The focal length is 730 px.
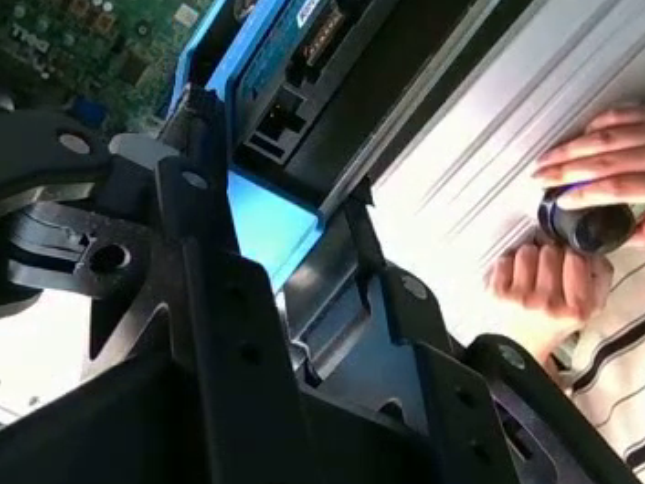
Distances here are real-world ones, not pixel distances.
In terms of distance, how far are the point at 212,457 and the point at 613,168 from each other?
0.505 m

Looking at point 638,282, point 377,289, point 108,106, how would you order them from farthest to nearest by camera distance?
point 638,282
point 108,106
point 377,289

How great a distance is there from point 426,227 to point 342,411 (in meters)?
0.512

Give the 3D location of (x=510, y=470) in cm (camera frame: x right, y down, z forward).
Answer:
(2.2, 2.7, 9.1)

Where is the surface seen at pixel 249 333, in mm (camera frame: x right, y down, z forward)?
(-9, 11, 86)

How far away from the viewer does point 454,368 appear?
105 mm

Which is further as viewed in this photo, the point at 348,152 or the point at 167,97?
the point at 167,97

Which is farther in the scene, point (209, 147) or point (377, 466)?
point (209, 147)

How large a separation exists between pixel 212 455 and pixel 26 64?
1.512 feet

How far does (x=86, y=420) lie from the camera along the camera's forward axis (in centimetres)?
7.1

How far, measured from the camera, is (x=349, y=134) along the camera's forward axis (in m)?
0.141

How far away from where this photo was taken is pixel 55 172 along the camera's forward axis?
0.096 metres

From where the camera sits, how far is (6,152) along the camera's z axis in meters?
0.093

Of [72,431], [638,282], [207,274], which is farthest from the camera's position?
[638,282]

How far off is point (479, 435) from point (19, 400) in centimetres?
66.8

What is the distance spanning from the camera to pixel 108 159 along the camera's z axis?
10.6 centimetres

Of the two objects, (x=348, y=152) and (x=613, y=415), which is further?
(x=613, y=415)

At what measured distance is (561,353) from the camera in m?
0.747

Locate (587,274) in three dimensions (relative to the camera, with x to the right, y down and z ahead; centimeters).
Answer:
(19.8, 2.4, 57.7)

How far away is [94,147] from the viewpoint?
4.16 inches

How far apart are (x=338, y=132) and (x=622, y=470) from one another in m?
0.073

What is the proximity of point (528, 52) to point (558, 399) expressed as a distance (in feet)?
1.452

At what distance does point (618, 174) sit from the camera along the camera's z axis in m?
0.522
